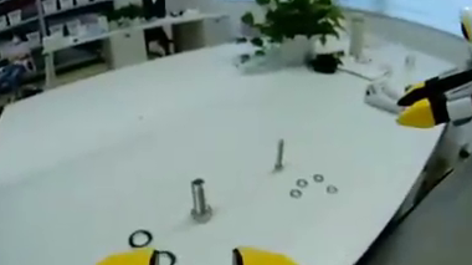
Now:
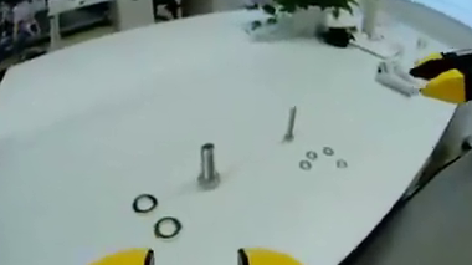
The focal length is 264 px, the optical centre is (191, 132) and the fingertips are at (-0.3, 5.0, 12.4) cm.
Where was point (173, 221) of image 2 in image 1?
[168, 254]
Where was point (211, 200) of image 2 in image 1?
[205, 233]
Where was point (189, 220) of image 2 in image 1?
[184, 254]
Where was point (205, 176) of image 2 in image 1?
[197, 210]
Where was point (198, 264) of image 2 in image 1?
out of view
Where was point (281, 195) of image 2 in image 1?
[272, 225]
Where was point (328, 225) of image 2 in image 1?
[320, 251]
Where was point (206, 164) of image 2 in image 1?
[198, 199]
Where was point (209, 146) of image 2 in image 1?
[199, 181]
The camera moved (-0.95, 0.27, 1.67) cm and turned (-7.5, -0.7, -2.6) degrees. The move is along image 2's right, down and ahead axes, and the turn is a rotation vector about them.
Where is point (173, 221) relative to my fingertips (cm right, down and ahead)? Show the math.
Same point in image 1: (168, 254)
Lens distortion: too large to triangulate
Estimated depth ≈ 33.2 cm
Right of the camera ≈ -2.4 cm
Down from the camera ≈ 11.6 cm
From the fingertips = (right, down, depth) − fingertips = (-2.4, 11.6, 33.2) − (-0.3, 5.0, 12.4) = (-2.1, 6.6, 20.8) cm
Would the fingertips close on that exact spot? no
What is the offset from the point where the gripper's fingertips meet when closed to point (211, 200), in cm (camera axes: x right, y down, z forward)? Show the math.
Same point in image 1: (205, 233)
Lens distortion: small
Without the rotation = (205, 233) rotated by (7.5, 0.7, 2.6) degrees = (204, 196)
Parallax in x = 204 − 211 = -7 px, too small to triangulate
Estimated depth ≈ 35.5 cm
Right of the camera ≈ 2.7 cm
Down from the camera ≈ 9.4 cm
From the fingertips = (right, down, depth) − fingertips = (2.7, 9.4, 35.5) − (-0.3, 5.0, 12.4) = (3.0, 4.4, 23.1) cm
Would the fingertips close on that exact spot? no
